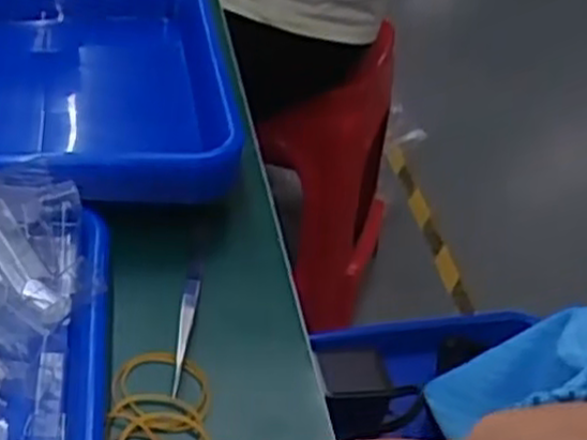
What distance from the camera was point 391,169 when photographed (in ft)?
6.095

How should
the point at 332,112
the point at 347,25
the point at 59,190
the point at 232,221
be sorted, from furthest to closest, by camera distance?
the point at 332,112 → the point at 347,25 → the point at 232,221 → the point at 59,190

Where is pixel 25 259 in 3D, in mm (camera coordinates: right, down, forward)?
(-138, 19, 394)

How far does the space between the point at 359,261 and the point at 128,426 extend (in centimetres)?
118.7

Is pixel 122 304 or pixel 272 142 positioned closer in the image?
pixel 122 304

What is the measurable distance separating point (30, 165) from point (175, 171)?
3.37 inches

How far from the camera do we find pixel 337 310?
62.55 inches

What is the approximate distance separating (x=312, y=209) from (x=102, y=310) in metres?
1.068

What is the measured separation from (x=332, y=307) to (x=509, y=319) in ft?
2.442

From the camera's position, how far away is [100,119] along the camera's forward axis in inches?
20.99

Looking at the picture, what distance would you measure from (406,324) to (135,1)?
39.6 cm

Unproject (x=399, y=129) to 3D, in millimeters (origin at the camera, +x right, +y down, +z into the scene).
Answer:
(199, -181, 1771)

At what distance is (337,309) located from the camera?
158.4 centimetres

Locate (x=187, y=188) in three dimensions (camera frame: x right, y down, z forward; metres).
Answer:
(-0.064, -0.019, 0.483)

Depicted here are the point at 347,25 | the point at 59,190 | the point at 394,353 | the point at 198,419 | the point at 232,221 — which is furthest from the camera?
the point at 347,25

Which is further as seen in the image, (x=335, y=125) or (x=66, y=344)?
(x=335, y=125)

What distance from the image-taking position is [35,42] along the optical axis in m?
0.626

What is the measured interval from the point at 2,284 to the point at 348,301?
1.261m

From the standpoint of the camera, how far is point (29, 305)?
1.218 feet

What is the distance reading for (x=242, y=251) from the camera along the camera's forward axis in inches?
19.44

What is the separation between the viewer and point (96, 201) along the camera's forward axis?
1.499 feet

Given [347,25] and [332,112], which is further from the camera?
[332,112]

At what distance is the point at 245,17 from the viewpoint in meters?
1.150
